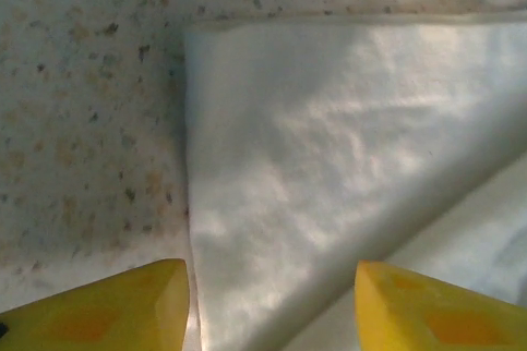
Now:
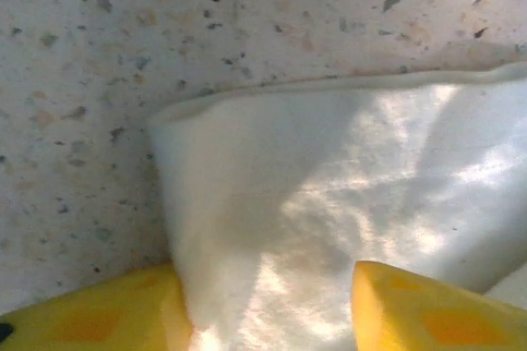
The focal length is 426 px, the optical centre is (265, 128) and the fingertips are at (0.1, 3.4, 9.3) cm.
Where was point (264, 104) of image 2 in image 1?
[278, 29]
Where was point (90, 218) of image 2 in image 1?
[116, 127]
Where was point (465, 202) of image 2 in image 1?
[439, 130]
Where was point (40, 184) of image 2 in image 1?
[74, 93]
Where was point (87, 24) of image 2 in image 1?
out of view
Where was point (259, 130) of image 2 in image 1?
[269, 54]
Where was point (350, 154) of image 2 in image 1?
[348, 80]
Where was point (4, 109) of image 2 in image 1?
[45, 22]
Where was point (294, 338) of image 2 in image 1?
[293, 242]
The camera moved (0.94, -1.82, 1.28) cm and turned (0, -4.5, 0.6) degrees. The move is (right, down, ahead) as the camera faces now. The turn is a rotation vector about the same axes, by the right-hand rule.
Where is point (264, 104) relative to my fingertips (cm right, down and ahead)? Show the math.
Same point in image 1: (278, 29)
Lens distortion: small
Without the rotation = (278, 29) rotated by (0, 4.5, -0.6) degrees = (311, 28)
Parallax in y = 28 − 104 = -76 px
Pixels from centre = 28 − 128 = -100 px
Depth = (focal length × move down − pixels from centre × move ahead) ÷ parallax = (426 × (-1.82) − (-100) × 1.28) ÷ (-76) = (-775.32 − (-128)) ÷ (-76) = -647.32 ÷ (-76) = 8.5 cm
Right of the camera = (x − centre x) × depth ÷ focal length = (264 − 265) × 8.5 ÷ 426 = 0.0 cm
Down from the camera = (y − centre y) × depth ÷ focal length = (104 − 128) × 8.5 ÷ 426 = -0.5 cm
From the fingertips = (right, down, depth) − fingertips = (0.0, -0.5, 8.5) − (0.1, 3.4, 9.3) = (-0.1, -3.9, -0.8) cm
If I closed now, would that point be between the fingertips? no
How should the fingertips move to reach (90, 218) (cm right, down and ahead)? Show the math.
Same point in image 1: (116, 127)
Lens distortion: small
Without the rotation = (116, 127) rotated by (0, 4.5, -0.6) degrees = (153, 128)
Parallax in y = 128 − 218 = -90 px
Pixels from centre = 128 − 128 = 0 px
Depth = (focal length × move down − pixels from centre × move ahead) ÷ parallax = (426 × (-1.82) − 0 × 1.28) ÷ (-90) = (-775.32 − 0) ÷ (-90) = -775.32 ÷ (-90) = 8.6 cm
Right of the camera = (x − centre x) × depth ÷ focal length = (90 − 265) × 8.6 ÷ 426 = -3.5 cm
Down from the camera = (y − centre y) × depth ÷ focal length = (218 − 128) × 8.6 ÷ 426 = 1.8 cm
From the fingertips = (right, down, depth) − fingertips = (-3.5, 1.8, 8.6) − (0.1, 3.4, 9.3) = (-3.6, -1.6, -0.7) cm
If I closed now, would that point be between the fingertips? maybe
